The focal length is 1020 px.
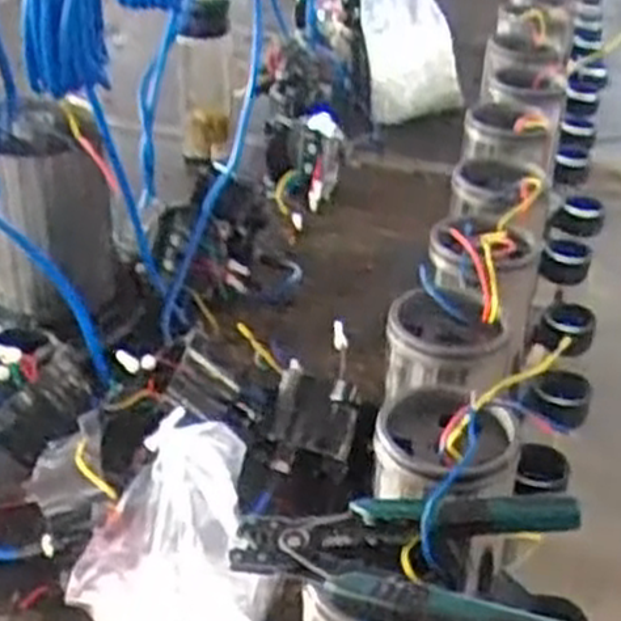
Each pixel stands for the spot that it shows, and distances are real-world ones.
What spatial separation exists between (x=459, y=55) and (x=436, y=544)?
1.141 meters

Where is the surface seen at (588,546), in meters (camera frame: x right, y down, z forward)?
(0.524, 0.445, 1.860)

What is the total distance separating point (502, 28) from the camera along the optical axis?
1305mm

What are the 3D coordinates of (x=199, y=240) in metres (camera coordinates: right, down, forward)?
(-0.111, -0.070, 1.054)

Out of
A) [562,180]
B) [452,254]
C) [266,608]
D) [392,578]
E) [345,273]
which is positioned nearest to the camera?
[392,578]

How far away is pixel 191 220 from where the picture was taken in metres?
1.053

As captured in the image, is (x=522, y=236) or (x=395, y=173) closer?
(x=522, y=236)

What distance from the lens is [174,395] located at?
0.825 metres

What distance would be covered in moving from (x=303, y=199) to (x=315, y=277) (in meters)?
0.152

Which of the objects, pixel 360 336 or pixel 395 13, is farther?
pixel 395 13

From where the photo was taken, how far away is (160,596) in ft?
2.290

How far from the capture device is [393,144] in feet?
4.538

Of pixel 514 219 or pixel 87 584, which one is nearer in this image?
pixel 87 584

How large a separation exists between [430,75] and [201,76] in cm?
40.0

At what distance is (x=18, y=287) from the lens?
945 millimetres

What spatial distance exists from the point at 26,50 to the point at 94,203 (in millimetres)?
167

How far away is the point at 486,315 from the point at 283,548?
28.0 centimetres

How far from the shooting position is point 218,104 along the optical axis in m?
1.296

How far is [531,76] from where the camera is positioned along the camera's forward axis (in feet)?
3.782

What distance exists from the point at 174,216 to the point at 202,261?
0.168 feet

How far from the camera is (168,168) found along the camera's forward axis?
1.361 meters

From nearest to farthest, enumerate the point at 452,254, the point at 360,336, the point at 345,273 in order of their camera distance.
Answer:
the point at 452,254, the point at 360,336, the point at 345,273

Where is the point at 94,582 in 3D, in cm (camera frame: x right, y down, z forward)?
(-15.1, 19.0, 71.7)
